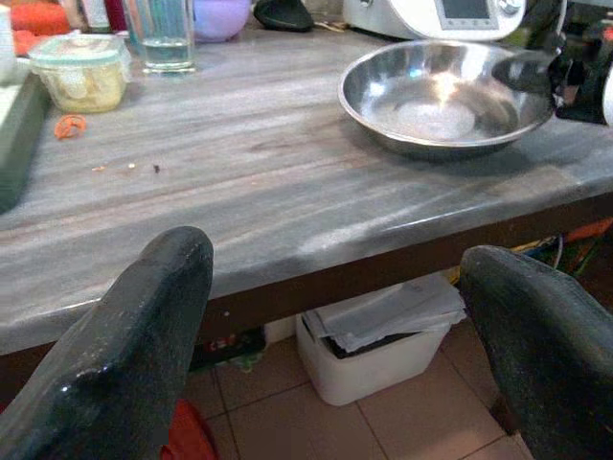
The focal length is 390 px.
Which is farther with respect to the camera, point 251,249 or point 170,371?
point 251,249

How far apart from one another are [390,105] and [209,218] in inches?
8.05

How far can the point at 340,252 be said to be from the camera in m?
0.21

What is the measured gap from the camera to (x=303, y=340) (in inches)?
34.69

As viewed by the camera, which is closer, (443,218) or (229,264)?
(229,264)

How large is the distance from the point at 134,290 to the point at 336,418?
900 millimetres

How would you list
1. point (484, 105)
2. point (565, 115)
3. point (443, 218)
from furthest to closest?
point (484, 105)
point (565, 115)
point (443, 218)

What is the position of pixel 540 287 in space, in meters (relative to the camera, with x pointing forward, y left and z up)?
(0.074, -0.044, -0.012)

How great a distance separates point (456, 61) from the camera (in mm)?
340

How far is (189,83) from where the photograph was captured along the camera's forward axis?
0.41 meters

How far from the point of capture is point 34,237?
197 mm

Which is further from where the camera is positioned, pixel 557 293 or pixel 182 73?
pixel 182 73

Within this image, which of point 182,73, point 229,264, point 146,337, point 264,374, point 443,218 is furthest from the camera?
point 264,374

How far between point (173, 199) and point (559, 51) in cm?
26.5

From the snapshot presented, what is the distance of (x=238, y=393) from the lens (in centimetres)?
89.6

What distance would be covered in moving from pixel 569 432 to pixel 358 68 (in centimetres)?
31.1

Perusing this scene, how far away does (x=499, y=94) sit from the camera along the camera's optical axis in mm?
318

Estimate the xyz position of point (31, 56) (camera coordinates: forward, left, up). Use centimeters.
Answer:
(30.6, 22.0, 13.4)

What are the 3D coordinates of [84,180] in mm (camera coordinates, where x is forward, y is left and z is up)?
(243, 142, 29)

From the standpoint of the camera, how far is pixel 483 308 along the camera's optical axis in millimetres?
90

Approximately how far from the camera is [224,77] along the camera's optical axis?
1.404ft

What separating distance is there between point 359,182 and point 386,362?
66.8 centimetres

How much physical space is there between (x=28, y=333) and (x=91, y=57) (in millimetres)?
247
